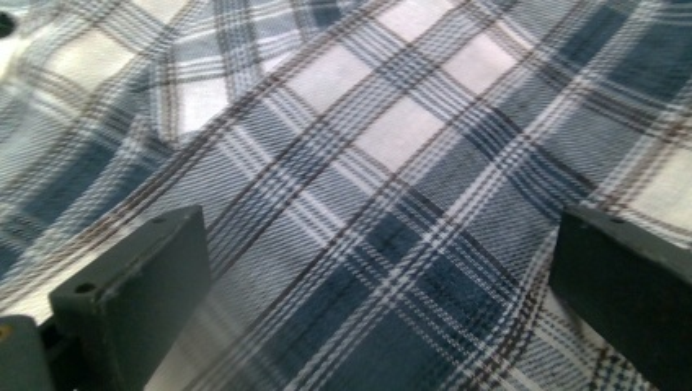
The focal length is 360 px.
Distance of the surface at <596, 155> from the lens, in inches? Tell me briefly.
Roughly 4.6 inches.
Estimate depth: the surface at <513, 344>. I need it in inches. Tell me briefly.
3.2 inches.
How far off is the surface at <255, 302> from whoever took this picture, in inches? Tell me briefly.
About 3.9 inches from the camera.
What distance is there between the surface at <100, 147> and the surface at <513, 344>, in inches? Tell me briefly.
roughly 5.6 inches
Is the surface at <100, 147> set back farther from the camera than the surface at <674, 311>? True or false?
True.
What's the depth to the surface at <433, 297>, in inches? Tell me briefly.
Maybe 4.0 inches.
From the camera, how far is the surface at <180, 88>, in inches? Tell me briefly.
Looks like 5.2 inches.
